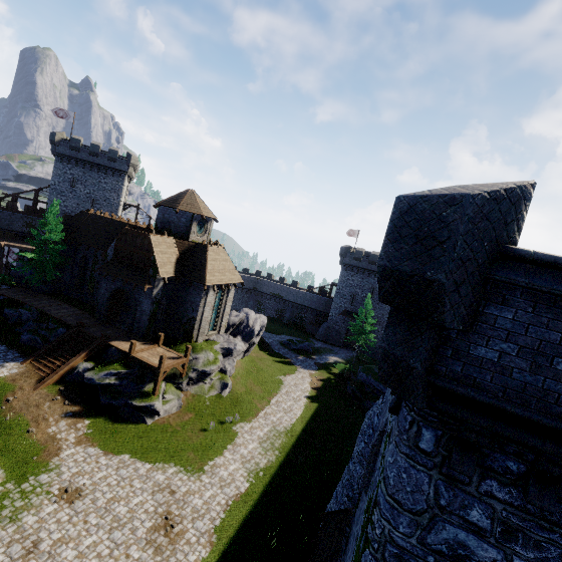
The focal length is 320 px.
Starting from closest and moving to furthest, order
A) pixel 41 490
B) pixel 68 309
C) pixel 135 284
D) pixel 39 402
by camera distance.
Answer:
1. pixel 41 490
2. pixel 39 402
3. pixel 135 284
4. pixel 68 309

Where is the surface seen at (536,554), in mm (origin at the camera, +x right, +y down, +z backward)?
(3695, 3947, -4911)

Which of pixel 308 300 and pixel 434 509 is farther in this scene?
pixel 308 300

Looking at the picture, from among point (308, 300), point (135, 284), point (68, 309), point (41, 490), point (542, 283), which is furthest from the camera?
point (308, 300)

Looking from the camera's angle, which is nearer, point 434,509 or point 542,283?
point 542,283

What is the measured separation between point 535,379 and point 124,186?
5700cm

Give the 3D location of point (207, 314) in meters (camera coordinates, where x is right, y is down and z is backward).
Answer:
(-7.00, 3.12, -30.47)

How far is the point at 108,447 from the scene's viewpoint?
20.8 meters

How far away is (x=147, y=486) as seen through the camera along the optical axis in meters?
18.7

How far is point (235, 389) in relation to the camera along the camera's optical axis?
3084 cm

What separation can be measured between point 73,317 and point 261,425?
1925 centimetres

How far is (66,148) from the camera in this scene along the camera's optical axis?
46238mm

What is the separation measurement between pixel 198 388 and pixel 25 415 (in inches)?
461

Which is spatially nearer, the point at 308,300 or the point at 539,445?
the point at 539,445

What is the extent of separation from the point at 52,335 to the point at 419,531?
96.0 feet

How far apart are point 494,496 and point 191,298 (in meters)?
27.1

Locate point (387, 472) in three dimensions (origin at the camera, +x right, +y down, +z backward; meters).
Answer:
(1.90, 3.38, -5.91)

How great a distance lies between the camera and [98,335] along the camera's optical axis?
26603 mm

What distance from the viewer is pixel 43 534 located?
1487 centimetres

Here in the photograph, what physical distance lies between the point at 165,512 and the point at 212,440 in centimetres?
664

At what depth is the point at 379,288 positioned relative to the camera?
18.1 feet

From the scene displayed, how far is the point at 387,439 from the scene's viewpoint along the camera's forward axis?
729 cm

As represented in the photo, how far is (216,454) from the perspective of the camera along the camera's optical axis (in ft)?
74.5
